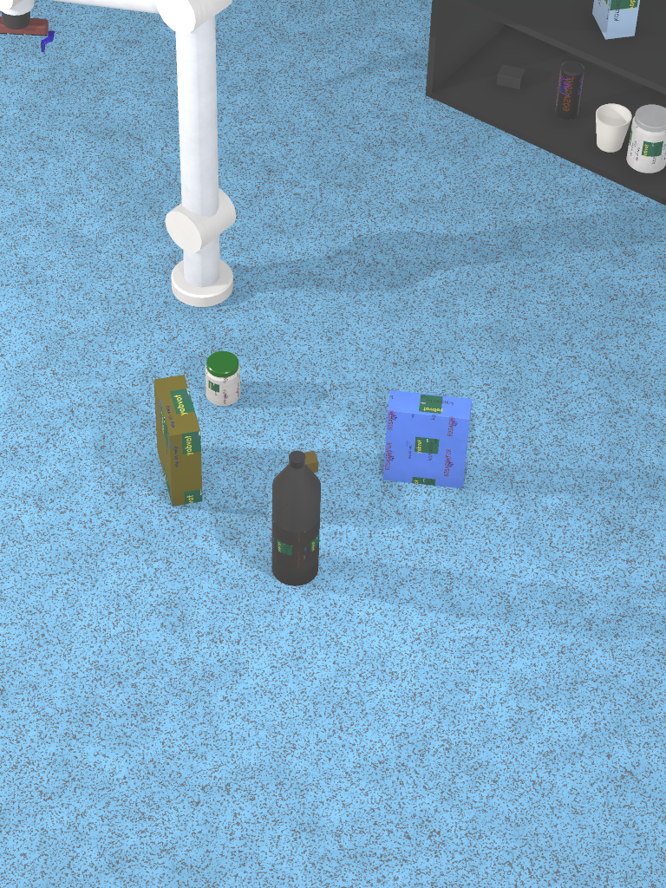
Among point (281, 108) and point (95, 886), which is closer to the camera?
point (95, 886)

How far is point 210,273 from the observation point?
179.45 inches

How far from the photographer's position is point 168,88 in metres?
5.081

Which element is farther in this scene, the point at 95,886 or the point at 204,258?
the point at 204,258

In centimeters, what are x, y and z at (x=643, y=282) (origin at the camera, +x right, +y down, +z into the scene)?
(66.2, -34.5, 467.6)

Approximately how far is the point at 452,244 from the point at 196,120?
743 mm

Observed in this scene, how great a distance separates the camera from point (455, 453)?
13.760ft

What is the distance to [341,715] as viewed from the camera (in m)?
3.894

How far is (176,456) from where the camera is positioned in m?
4.113

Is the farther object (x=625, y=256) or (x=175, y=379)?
(x=625, y=256)

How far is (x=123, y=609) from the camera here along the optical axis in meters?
4.043

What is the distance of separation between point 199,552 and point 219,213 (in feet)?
2.453

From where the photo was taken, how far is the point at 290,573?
13.337 feet

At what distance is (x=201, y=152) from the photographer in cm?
431.3

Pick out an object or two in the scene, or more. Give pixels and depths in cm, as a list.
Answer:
- bottle [296, 523]: 395.8 cm
- box [427, 439]: 417.4 cm

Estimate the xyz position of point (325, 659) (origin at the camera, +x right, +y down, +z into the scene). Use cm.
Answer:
(-1.3, 39.1, 397.7)

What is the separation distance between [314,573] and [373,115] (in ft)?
4.509

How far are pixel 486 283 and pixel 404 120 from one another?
561 millimetres
